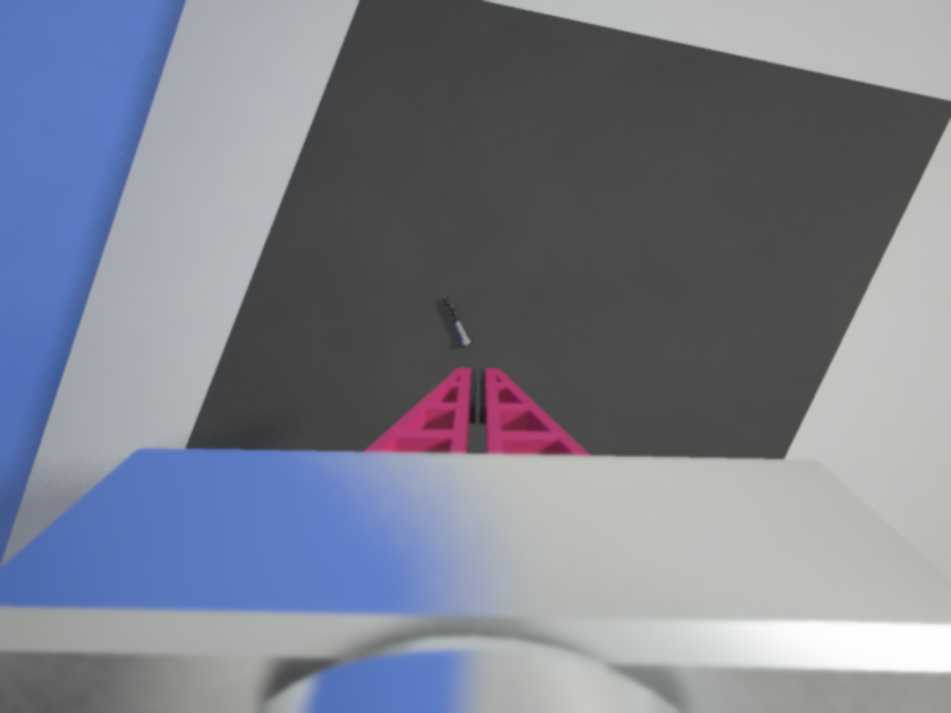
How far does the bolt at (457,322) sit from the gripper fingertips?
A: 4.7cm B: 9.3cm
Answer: B: 9.3cm
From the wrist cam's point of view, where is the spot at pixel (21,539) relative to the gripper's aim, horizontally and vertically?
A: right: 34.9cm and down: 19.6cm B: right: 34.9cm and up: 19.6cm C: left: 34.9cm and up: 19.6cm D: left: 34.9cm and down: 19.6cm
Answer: D: left: 34.9cm and down: 19.6cm
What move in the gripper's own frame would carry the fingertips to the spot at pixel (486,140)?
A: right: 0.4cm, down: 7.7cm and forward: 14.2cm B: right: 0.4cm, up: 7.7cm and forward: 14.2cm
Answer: B: right: 0.4cm, up: 7.7cm and forward: 14.2cm
